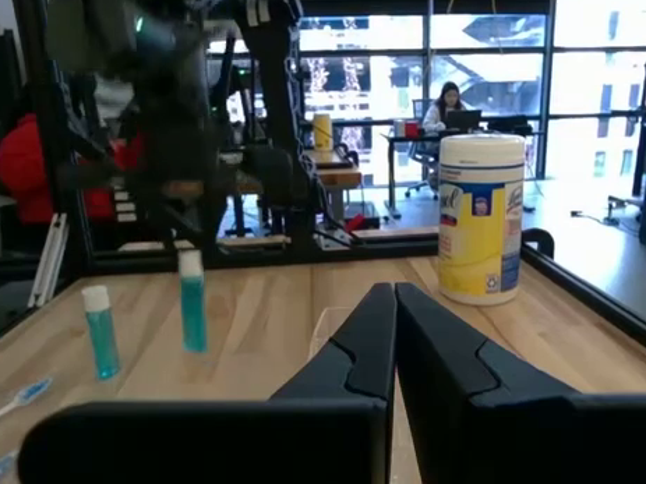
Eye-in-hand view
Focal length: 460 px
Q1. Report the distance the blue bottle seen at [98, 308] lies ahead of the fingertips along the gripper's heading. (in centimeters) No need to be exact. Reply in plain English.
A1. The axial distance from the jaws to the blue bottle seen at [98, 308] is 28 cm.

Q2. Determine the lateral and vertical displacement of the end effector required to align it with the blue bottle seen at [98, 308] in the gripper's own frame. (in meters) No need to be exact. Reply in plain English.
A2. To line the gripper up with the blue bottle seen at [98, 308] in its own frame, it should move 0.26 m left and 0.17 m down.

